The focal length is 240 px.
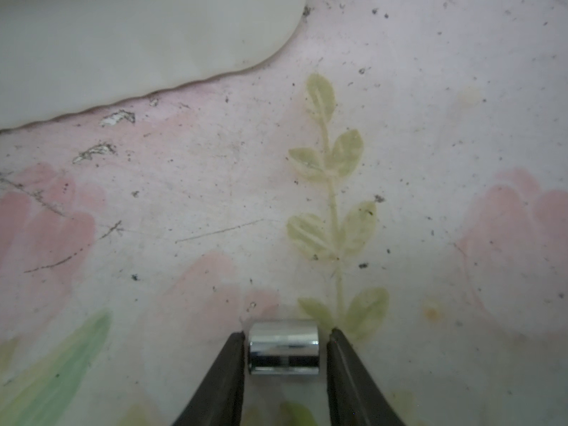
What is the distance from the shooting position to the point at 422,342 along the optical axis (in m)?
0.097

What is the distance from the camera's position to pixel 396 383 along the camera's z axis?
0.312 ft

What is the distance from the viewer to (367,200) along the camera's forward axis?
0.349ft

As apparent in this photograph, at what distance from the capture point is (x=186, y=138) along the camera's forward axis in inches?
4.48

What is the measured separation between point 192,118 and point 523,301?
163mm

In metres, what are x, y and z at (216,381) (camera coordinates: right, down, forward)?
(-0.020, 0.045, 0.069)

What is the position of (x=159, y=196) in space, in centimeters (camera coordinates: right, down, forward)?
(-5.8, -0.7, 11.0)

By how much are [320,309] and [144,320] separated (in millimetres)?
75

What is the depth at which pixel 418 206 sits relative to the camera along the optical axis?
10.5 centimetres

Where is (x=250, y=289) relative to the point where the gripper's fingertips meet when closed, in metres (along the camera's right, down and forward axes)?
(-0.015, -0.019, 0.006)

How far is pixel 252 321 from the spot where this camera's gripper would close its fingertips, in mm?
16

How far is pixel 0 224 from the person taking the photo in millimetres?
110

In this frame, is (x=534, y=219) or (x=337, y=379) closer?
(x=337, y=379)

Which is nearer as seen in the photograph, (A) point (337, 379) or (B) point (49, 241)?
(A) point (337, 379)

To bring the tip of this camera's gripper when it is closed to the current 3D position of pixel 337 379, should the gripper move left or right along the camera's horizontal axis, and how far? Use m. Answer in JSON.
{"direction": "right", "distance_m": 0.017}

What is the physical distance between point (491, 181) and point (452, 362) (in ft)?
0.241

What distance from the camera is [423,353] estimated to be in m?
0.097

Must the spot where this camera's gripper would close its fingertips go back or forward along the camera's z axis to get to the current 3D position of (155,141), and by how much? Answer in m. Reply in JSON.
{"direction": "forward", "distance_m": 0.018}

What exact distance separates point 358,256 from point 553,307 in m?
0.080

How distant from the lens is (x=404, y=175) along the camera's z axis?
10.8cm

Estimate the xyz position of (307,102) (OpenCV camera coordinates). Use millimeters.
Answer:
(11, -50, 115)

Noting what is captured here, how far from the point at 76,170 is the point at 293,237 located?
108 mm

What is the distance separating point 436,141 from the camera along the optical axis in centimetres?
11.0

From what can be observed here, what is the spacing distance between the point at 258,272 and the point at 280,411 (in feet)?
0.166

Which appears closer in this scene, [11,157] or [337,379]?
[337,379]
